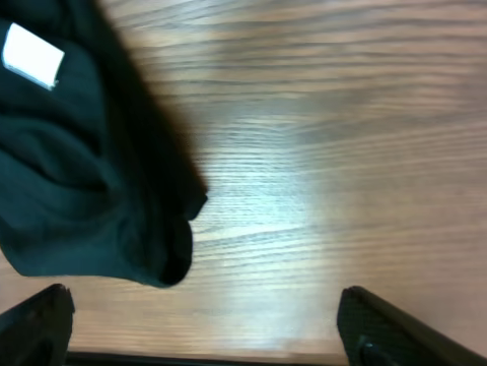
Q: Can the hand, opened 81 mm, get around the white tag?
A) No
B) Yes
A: B)
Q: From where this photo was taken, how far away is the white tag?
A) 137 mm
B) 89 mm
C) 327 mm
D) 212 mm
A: D)
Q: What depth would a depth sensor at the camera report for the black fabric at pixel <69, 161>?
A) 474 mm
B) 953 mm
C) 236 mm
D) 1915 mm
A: C)
